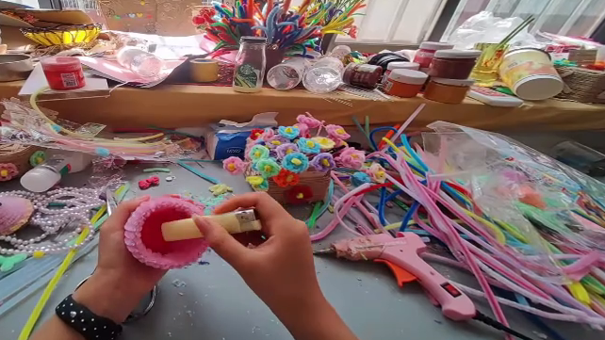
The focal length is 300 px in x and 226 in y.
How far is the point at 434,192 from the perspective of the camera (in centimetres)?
47.7

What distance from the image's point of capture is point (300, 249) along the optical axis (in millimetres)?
227

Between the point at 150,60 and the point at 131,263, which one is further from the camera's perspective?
the point at 150,60

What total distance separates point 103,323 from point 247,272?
11.8 centimetres

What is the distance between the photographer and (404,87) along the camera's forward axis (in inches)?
23.95

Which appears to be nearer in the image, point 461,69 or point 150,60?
point 150,60

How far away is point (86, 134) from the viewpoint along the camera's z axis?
0.40m

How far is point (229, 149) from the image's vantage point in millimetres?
523

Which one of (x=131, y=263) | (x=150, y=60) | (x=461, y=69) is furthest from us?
(x=461, y=69)

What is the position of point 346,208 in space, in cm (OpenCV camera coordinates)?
(5.4, 6.7, 47.3)

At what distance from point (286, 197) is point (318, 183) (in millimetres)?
56

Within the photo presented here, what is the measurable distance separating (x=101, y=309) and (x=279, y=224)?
16.0 cm

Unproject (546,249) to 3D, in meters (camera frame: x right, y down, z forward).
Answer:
(0.252, 0.107, 0.449)

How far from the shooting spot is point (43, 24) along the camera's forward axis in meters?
0.63

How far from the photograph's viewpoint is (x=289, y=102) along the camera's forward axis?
1.732 ft

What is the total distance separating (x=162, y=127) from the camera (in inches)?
22.17

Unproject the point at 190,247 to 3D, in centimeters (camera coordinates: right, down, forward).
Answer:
(-9.5, 8.9, 25.7)

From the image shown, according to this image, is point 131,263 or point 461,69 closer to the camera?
point 131,263

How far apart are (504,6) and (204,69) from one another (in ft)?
3.98

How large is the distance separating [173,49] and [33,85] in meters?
0.44

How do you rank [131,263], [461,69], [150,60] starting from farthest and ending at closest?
1. [461,69]
2. [150,60]
3. [131,263]

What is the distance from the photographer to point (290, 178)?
1.410ft

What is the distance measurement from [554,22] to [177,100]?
152.0cm
